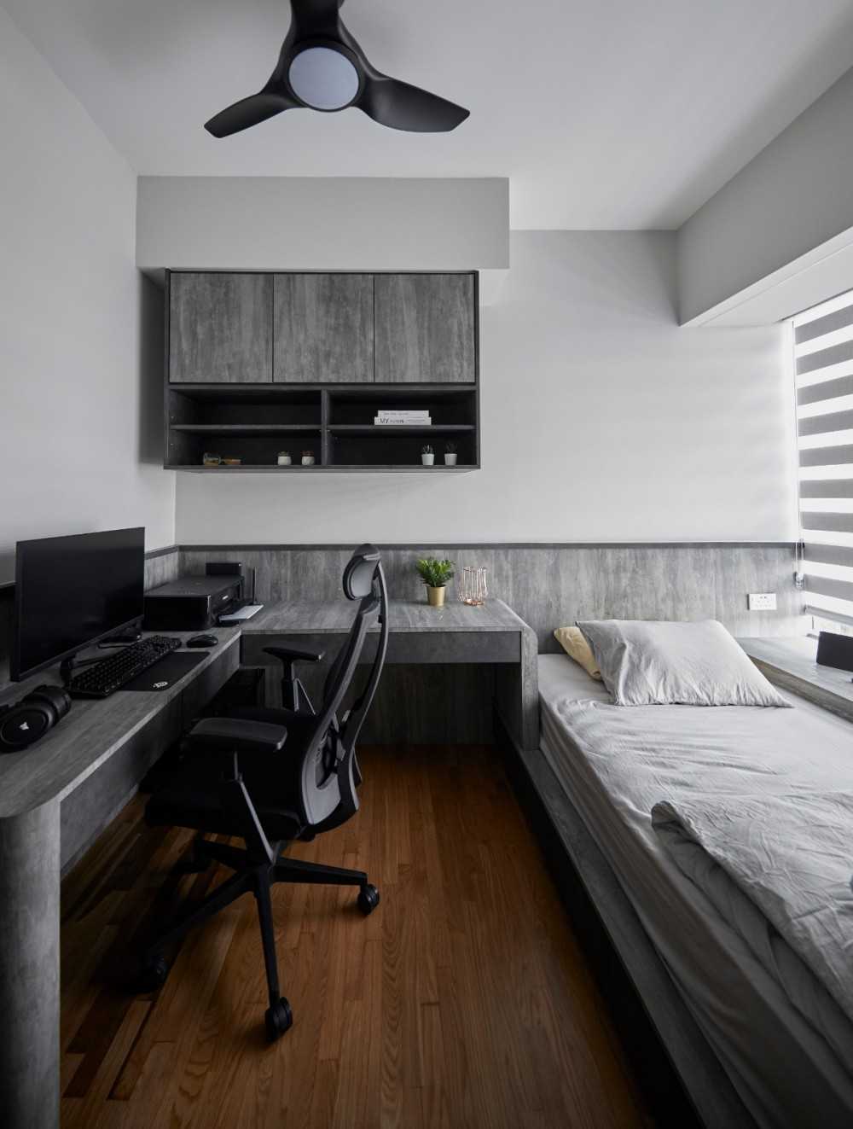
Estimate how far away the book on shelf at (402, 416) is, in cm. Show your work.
Opposite edges: (374, 418), (430, 418)
Actual size: about 27.6 cm
Size in pixels = 430 - 374 = 56 px
Focal length: about 580 px
Depth = focal length * actual size / size in pixels = 580 * 27.6 / 56 = 285.9 cm
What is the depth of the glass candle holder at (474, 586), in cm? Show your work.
Opposite edges: (472, 566), (472, 606)
Actual size: about 20.9 cm
Size in pixels = 606 - 566 = 40 px
Depth = focal length * actual size / size in pixels = 580 * 20.9 / 40 = 303.1 cm
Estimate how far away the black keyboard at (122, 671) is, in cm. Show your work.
Opposite edges: (70, 696), (178, 639)
Actual size: about 37.6 cm
Size in pixels = sqrt((178 - 70)^2 + (696 - 639)^2) = 122 px
Depth = focal length * actual size / size in pixels = 580 * 37.6 / 122 = 178.8 cm
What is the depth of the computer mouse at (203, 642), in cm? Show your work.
Opposite edges: (186, 641), (218, 641)
Actual size: about 11.8 cm
Size in pixels = 218 - 186 = 32 px
Depth = focal length * actual size / size in pixels = 580 * 11.8 / 32 = 213.9 cm
